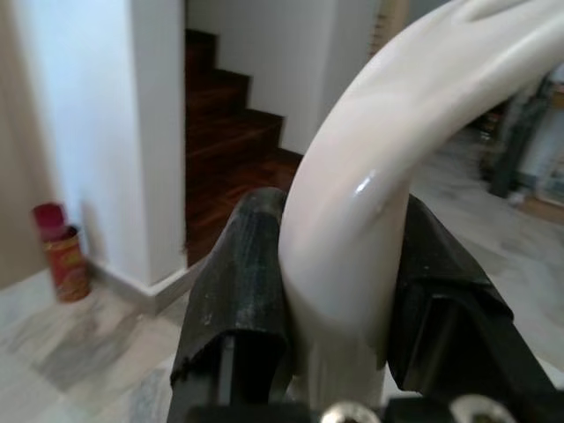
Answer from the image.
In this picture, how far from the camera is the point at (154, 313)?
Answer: Around 41.1 inches
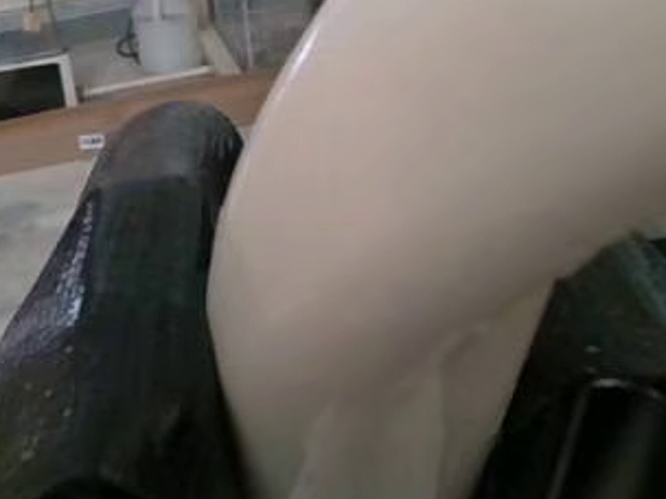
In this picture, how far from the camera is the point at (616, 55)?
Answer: Around 2.1 inches
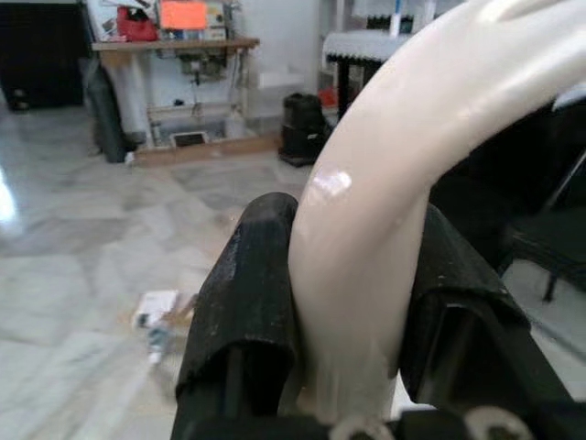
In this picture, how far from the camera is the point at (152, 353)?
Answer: Around 38.7 inches
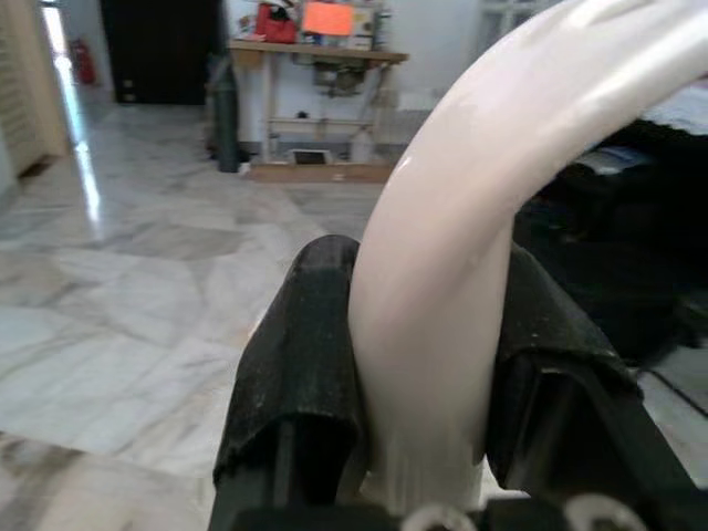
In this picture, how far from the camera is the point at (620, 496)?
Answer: Around 2.9 inches
